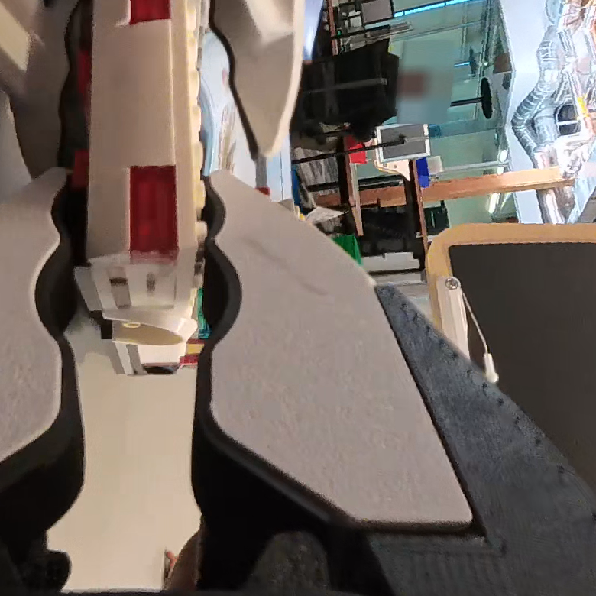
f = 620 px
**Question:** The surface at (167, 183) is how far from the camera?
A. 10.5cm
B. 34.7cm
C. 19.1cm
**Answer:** A

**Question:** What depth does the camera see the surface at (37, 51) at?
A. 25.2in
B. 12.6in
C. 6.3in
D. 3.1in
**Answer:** C

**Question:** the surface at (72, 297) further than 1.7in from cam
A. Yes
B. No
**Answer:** A

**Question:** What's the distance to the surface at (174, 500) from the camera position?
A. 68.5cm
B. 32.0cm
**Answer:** B

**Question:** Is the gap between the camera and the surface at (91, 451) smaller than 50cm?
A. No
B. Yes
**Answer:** B

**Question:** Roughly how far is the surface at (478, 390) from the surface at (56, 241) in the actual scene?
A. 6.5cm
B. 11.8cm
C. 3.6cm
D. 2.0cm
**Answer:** A

